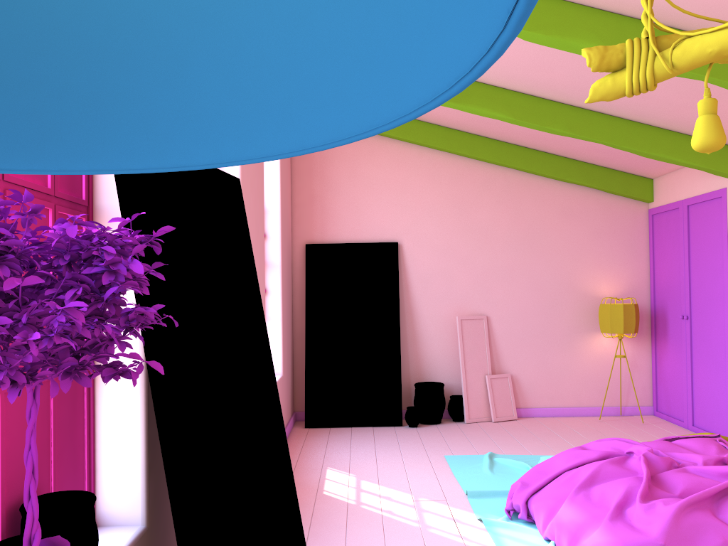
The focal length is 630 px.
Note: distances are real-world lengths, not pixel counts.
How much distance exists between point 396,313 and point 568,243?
235cm

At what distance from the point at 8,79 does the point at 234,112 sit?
174mm

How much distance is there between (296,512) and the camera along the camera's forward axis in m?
3.19

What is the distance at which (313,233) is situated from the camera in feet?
25.9

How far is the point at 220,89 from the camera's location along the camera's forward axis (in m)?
0.45

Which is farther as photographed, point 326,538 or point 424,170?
point 424,170

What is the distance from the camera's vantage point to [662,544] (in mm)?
3257

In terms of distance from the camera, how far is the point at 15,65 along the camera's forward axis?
466mm

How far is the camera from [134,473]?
8.00ft

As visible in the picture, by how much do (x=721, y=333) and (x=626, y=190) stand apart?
86.6 inches

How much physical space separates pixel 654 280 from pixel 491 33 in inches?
330

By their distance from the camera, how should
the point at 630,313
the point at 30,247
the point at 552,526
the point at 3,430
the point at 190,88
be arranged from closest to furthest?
the point at 190,88 → the point at 30,247 → the point at 3,430 → the point at 552,526 → the point at 630,313

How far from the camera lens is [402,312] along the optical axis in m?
7.87

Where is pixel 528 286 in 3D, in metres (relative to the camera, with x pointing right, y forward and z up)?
(2.06, 7.89, -0.07)

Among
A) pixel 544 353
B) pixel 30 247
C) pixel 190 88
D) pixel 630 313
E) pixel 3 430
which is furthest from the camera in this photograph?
pixel 544 353

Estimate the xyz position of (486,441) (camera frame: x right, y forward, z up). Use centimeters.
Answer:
(129, 662, -170)

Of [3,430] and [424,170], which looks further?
[424,170]

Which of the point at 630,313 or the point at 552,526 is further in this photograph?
the point at 630,313

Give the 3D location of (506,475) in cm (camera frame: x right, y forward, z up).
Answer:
(122, 539, -167)

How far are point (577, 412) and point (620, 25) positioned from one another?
5027mm

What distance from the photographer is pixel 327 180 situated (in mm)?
7888

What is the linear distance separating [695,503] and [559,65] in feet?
11.5

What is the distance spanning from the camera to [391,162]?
311 inches
